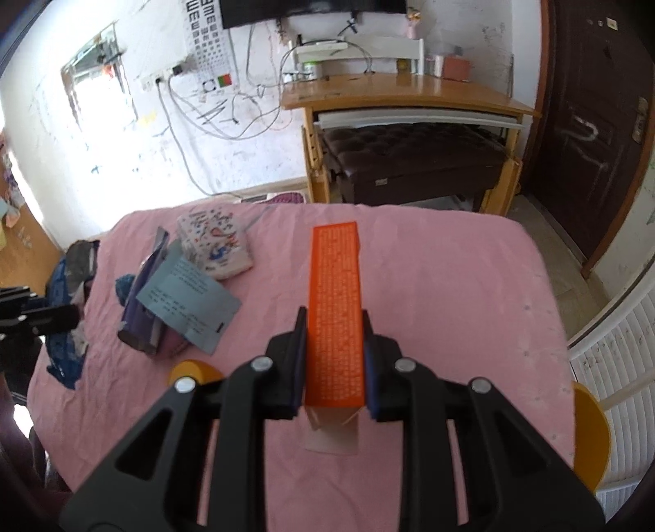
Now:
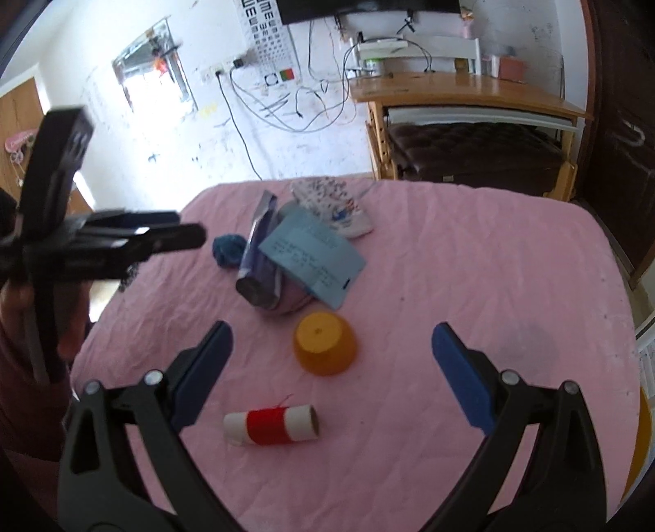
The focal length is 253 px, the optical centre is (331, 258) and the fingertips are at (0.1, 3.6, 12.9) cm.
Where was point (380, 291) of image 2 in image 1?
[251, 336]
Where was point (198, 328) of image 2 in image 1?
[108, 367]
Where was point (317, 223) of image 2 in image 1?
[190, 267]
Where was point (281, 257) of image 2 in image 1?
[155, 306]
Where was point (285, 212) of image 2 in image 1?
[167, 254]
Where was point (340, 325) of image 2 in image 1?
[200, 376]
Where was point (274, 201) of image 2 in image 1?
[165, 237]
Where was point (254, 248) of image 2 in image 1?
[134, 297]
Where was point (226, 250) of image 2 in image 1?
[125, 291]
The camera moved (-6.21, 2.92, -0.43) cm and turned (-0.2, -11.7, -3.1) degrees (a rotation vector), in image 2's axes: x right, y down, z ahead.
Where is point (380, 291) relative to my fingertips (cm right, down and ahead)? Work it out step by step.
Match in image 1: (251, 336)
Lens distortion: too large to triangulate
Depth ≈ 18.4 cm
Right of the camera = (x − centre x) × depth ÷ focal length = (380 − 331) × 18.4 ÷ 253 = 3.6 cm
Down from the camera = (y − centre y) × depth ÷ focal length = (291 − 258) × 18.4 ÷ 253 = 2.4 cm
From the fingertips = (right, down, depth) − fingertips = (3.6, 2.4, 18.4) − (0.1, 3.6, 12.9) = (3.5, -1.2, 5.5) cm
Between the fingers? no
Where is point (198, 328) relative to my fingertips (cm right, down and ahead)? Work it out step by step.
Match in image 1: (108, 367)
Lens distortion: too large to triangulate
Depth ≈ 18.9 cm
Right of the camera ≈ -11.5 cm
Down from the camera ≈ 6.0 cm
From the fingertips = (right, down, depth) − fingertips = (-11.5, 6.0, 18.9) − (0.1, 3.6, 12.9) = (-11.6, 2.4, 6.0) cm
Between the fingers? no
